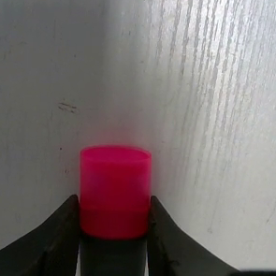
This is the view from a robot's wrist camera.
how wide the pink cap seen at (115,200) is? 1.0 in
camera to the pink cap seen at (115,200) distance pls 5.0 in
